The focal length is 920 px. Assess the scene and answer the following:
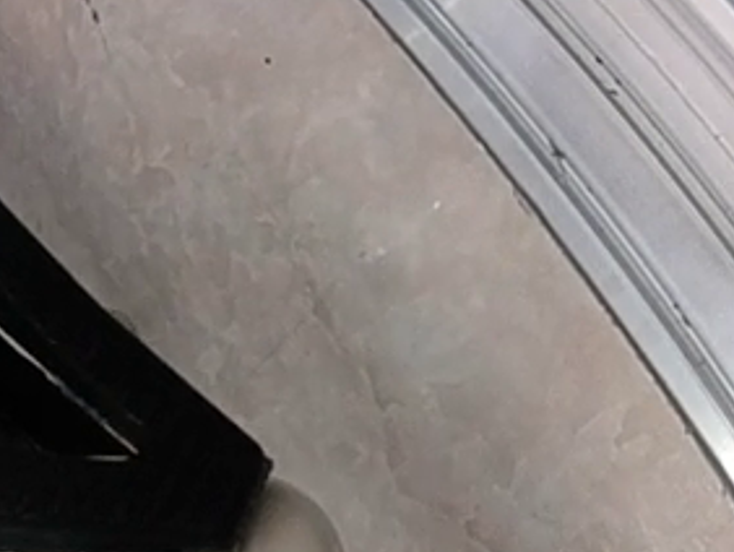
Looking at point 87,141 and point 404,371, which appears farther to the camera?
point 87,141

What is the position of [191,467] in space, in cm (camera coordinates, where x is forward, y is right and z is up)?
(11.3, -2.2, -2.4)

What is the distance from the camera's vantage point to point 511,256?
11.54 inches

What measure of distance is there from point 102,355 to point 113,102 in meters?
0.290

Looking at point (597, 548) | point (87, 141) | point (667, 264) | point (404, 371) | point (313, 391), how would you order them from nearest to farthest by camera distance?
point (667, 264) < point (597, 548) < point (404, 371) < point (313, 391) < point (87, 141)

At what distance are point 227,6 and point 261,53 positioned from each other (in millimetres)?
26

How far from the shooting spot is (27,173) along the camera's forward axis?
0.429 metres

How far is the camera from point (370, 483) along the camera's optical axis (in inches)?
13.14

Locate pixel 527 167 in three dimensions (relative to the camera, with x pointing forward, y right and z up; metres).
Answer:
(0.287, 0.050, 0.034)

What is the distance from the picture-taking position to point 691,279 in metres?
0.261

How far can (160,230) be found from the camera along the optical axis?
381 millimetres

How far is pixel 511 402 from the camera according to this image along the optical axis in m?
0.299

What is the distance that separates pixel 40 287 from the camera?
12.5cm

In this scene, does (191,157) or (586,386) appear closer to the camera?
(586,386)

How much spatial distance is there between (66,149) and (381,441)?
0.204 meters

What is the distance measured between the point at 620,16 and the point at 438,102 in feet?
0.225

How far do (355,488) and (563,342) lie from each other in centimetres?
10.3

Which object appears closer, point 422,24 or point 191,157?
point 422,24

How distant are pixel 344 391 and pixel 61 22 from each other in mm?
220

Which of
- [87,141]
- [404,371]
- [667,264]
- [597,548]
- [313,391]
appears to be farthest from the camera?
[87,141]

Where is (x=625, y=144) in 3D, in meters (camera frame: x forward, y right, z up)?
(0.268, 0.077, 0.040)

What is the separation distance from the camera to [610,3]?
0.867ft

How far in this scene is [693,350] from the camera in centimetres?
26.2
